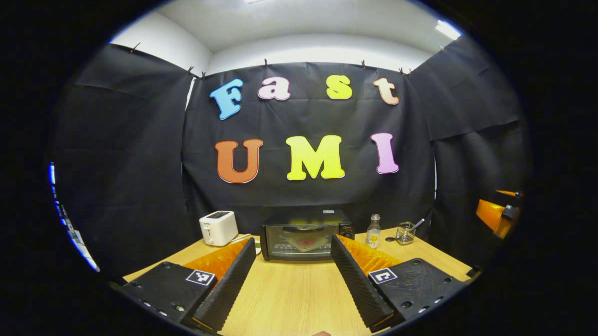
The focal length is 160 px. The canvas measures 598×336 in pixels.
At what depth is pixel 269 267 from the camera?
19.00 inches

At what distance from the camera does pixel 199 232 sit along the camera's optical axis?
86.6cm

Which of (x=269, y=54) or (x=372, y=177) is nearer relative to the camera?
(x=372, y=177)

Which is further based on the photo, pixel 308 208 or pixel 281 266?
pixel 308 208

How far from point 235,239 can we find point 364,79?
145.6cm

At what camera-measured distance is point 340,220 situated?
523 millimetres

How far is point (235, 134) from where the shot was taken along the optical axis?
37.37 inches

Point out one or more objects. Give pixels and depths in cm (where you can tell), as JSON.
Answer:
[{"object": "electric oven", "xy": [305, 235], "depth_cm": 51.7}, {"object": "wire holder", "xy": [404, 232]}, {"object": "white toaster", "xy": [218, 227], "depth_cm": 61.0}, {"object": "wooden table", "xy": [296, 297]}, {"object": "small clear bottle", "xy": [373, 232]}]

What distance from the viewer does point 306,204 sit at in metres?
0.901

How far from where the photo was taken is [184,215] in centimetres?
78.8

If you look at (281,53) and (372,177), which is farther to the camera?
(281,53)

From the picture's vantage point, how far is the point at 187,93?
82.4 centimetres

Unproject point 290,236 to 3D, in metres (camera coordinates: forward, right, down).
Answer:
(0.521, -0.030, 0.277)

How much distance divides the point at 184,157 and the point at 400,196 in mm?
1429

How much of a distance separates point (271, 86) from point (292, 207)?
3.033 feet

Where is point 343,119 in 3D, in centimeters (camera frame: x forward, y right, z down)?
(94.0, 28.2, -35.1)

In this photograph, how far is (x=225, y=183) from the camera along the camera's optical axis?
909 millimetres

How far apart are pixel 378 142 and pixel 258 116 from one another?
0.785m
